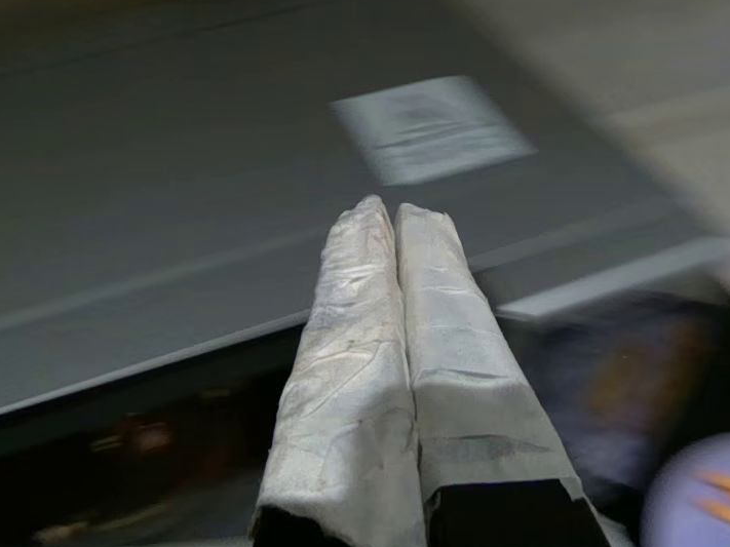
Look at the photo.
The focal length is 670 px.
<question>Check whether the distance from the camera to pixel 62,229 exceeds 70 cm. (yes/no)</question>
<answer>no</answer>
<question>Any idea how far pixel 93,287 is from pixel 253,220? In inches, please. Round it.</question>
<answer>3 in</answer>
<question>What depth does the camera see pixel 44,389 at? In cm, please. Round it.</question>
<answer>24 cm</answer>
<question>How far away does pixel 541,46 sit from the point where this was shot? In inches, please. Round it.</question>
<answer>27 in</answer>
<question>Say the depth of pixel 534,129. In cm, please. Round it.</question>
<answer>35 cm</answer>
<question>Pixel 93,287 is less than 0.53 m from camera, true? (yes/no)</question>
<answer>yes</answer>
